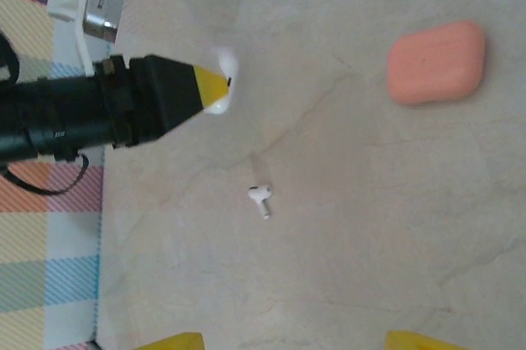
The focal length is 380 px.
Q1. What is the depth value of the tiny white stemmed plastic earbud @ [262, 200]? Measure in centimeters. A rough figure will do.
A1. 36 cm.

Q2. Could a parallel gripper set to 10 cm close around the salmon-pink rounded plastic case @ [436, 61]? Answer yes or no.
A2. Yes.

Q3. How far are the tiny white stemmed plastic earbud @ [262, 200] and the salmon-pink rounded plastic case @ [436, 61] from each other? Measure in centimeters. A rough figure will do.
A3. 19 cm.

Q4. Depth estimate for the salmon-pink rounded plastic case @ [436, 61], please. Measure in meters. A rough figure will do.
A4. 0.23 m.

